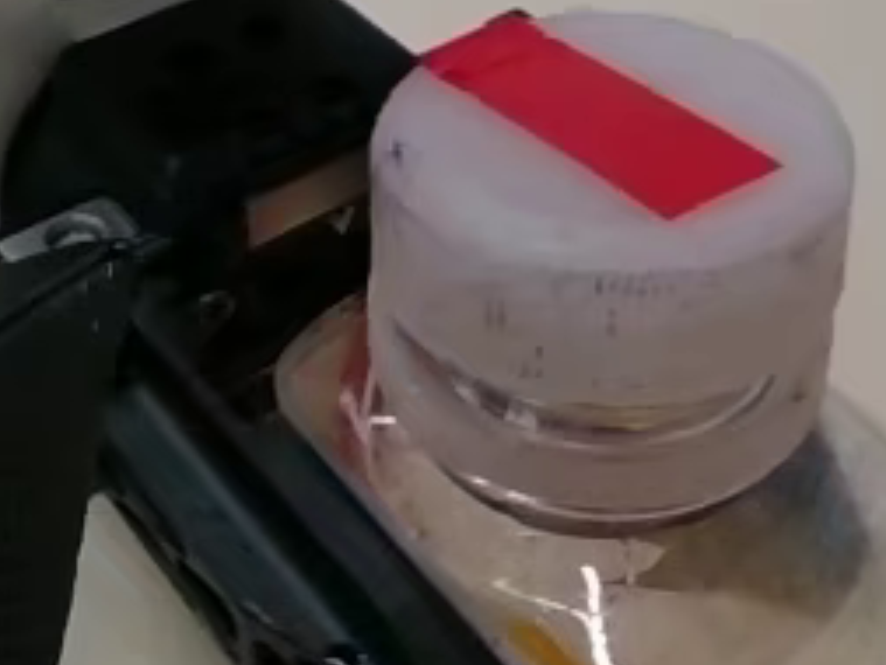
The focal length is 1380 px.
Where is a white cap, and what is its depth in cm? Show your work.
Position in the image: (600, 358)
Edge pixels: (376, 264), (842, 264)
Apparent size = 842 − 376 = 466 px
True size ≈ 3.9 cm
Depth = focal length × true size ÷ apparent size = 1380 × 3.9 ÷ 466 = 11.5 cm
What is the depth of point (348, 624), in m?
0.121
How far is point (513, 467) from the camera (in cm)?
11.7
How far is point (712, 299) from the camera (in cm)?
10.7
